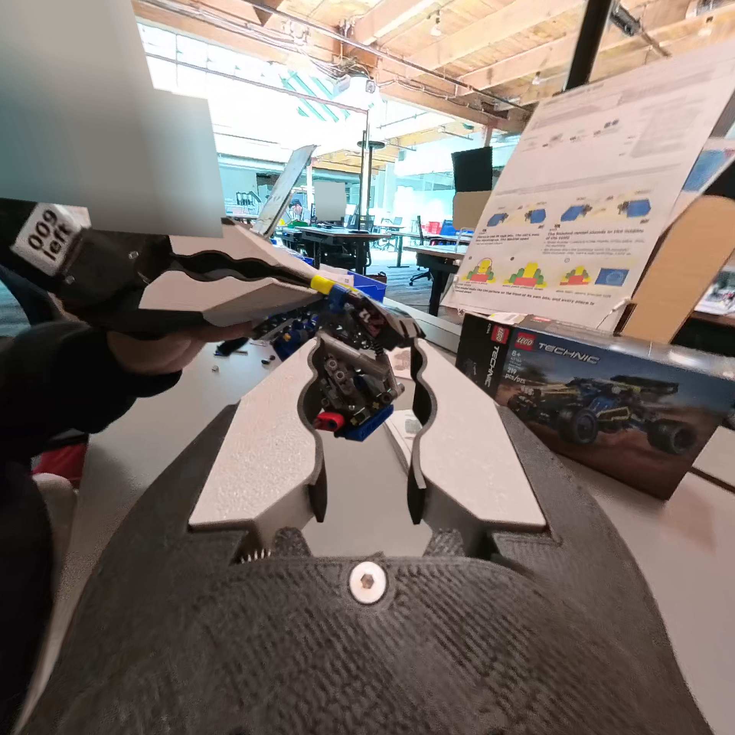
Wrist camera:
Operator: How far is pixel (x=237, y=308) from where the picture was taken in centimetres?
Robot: Around 16.6 cm
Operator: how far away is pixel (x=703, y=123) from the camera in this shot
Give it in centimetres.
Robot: Around 38.5 cm
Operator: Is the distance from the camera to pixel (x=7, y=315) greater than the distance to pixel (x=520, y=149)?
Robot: Yes
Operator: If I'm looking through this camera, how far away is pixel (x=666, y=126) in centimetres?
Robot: Around 41.4 cm
